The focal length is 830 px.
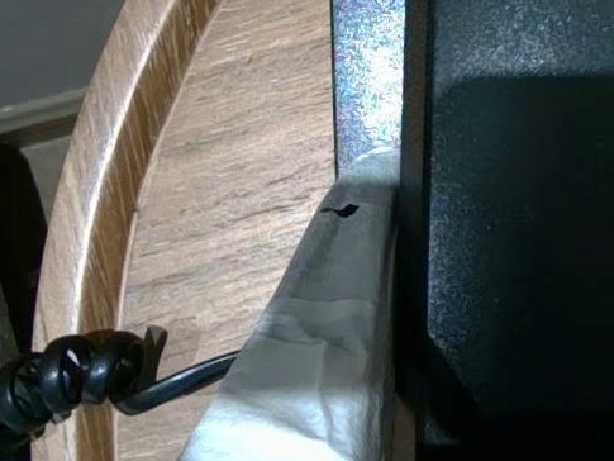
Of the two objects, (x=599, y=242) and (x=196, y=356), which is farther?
(x=196, y=356)

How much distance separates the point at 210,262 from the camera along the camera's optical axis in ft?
0.658

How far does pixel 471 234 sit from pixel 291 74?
0.345ft

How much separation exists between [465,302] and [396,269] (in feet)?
0.035

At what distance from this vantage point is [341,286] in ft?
0.300

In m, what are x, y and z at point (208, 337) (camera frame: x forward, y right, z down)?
(0.203, -0.023, 0.025)

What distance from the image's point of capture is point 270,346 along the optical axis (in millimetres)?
84

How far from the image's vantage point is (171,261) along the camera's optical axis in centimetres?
20.1

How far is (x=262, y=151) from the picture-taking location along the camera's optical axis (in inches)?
7.74

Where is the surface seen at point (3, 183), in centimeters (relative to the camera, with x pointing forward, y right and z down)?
(79.8, -26.8, -4.4)

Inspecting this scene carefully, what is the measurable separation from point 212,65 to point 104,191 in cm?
3.8

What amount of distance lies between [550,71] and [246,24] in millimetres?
110

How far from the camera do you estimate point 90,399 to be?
192 mm

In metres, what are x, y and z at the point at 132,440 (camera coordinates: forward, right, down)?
(0.205, -0.040, 0.049)

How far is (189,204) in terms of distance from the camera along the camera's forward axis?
0.657 feet

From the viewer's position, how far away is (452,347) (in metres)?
0.096

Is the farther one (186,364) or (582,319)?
(186,364)

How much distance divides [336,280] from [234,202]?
0.108 meters

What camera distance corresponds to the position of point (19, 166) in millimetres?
829

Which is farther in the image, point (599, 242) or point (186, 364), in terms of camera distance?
point (186, 364)

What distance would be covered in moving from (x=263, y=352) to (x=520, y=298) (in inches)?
1.24
